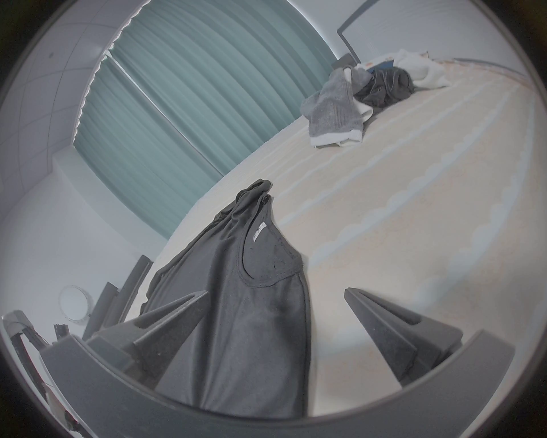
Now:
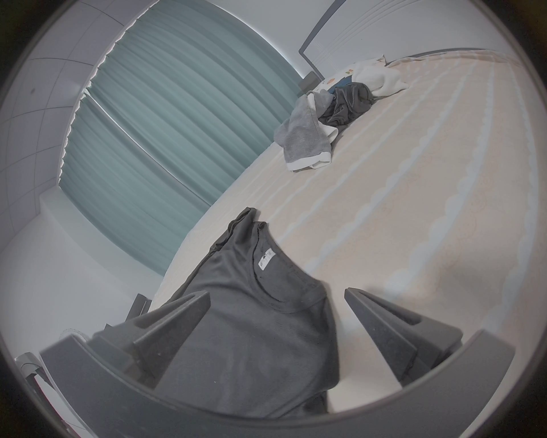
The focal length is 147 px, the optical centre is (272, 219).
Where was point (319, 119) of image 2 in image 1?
[354, 95]
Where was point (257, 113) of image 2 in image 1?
[285, 87]
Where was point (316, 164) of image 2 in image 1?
[344, 141]
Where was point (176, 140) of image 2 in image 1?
[196, 105]
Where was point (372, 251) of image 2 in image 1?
[403, 247]
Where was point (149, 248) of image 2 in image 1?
[158, 212]
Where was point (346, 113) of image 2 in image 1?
[383, 96]
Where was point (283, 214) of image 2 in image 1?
[300, 189]
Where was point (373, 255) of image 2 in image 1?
[404, 251]
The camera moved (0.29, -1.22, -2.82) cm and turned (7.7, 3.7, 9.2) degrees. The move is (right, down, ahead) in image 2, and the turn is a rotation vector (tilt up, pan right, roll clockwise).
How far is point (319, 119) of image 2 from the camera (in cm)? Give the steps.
In image 1: (354, 95)
Lens distortion: too large to triangulate
Depth: about 32.6 cm
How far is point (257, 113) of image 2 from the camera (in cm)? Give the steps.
In image 1: (285, 87)
Lens distortion: too large to triangulate
Depth: about 128.0 cm
